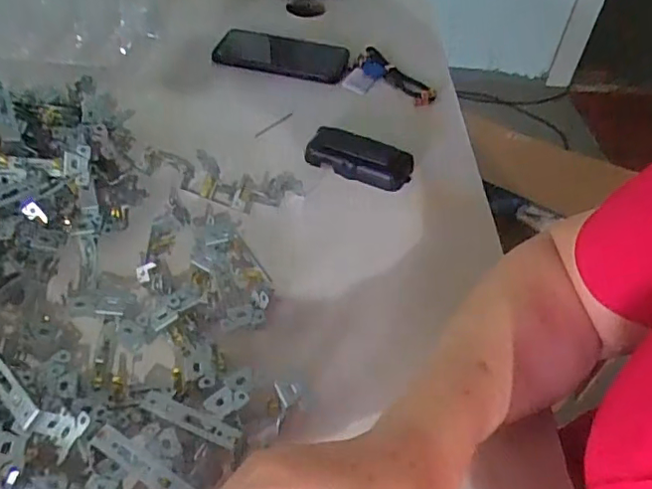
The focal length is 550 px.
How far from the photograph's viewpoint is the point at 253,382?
36.9 centimetres

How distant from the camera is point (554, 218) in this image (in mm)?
1079

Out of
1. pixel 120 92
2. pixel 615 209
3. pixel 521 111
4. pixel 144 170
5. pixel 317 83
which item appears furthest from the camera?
pixel 521 111

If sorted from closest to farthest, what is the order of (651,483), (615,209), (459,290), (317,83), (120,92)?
1. (651,483)
2. (615,209)
3. (459,290)
4. (120,92)
5. (317,83)

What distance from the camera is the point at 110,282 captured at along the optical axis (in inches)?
17.65

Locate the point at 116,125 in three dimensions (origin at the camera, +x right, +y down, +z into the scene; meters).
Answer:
(-0.212, -0.120, 0.561)

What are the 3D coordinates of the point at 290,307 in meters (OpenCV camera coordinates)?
(-0.028, 0.050, 0.440)

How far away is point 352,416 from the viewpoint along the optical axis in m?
0.381

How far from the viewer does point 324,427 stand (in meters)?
0.374

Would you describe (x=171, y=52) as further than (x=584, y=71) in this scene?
No

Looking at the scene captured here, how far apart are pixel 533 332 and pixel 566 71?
2456 mm

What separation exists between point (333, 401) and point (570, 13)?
7.887 ft

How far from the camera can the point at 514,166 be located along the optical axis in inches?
61.55

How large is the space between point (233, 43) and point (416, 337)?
47.6 centimetres

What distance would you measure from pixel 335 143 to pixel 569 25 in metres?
2.171

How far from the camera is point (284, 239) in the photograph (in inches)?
19.39

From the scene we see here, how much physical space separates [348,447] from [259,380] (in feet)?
0.423

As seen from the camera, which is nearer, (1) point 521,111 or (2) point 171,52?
(2) point 171,52

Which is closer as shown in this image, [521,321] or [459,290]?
[521,321]

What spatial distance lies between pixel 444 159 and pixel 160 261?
0.320 meters

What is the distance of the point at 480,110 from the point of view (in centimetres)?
254.2

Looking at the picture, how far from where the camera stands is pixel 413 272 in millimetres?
491

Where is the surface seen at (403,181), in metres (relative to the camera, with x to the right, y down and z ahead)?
(0.079, -0.065, 0.566)
